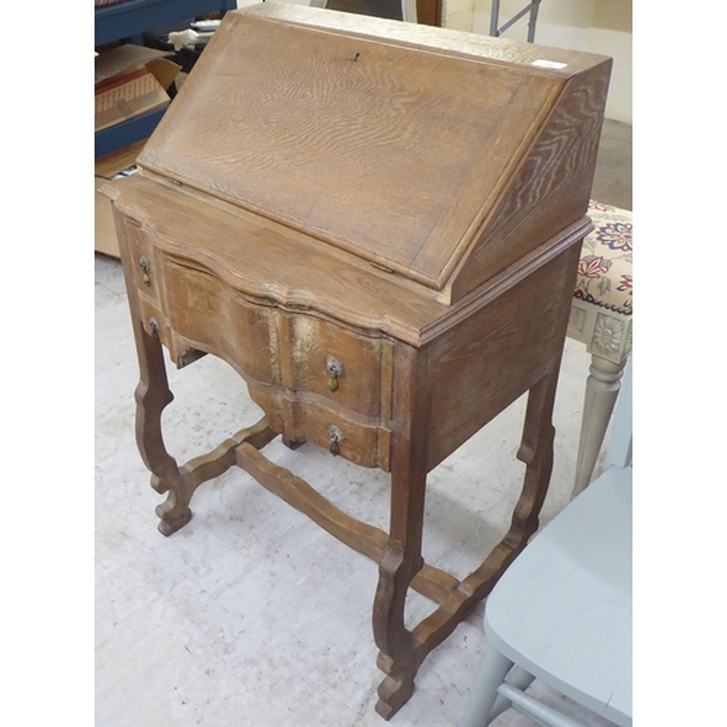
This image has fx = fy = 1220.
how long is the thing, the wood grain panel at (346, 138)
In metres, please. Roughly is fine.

0.6

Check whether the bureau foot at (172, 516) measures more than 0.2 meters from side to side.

Nope

